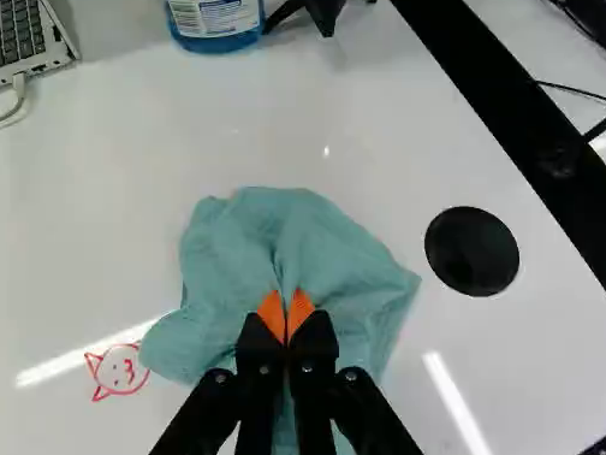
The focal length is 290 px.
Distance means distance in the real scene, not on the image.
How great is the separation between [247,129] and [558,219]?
34.8 centimetres

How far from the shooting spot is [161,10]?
1.237ft

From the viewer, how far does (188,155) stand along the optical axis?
303 mm

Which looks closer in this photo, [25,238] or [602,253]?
[25,238]

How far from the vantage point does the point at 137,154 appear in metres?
0.30

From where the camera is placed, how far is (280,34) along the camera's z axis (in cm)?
37.3

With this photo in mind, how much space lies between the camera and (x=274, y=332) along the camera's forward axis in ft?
0.48

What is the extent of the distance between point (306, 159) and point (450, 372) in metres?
0.24

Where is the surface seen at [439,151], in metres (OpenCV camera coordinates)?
(0.144, -0.080, 0.322)

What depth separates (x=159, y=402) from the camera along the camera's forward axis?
21.7cm

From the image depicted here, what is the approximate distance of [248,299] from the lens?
0.659 feet

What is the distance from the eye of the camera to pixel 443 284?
0.27 meters

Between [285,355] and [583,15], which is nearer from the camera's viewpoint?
[285,355]

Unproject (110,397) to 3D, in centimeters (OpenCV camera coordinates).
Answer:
(-15.9, 14.0, 21.6)

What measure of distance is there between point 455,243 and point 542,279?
8.6 cm

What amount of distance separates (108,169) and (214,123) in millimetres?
120

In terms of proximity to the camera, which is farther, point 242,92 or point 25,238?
point 242,92

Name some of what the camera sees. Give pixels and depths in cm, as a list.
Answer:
- white table [37,255]: 25.4 cm
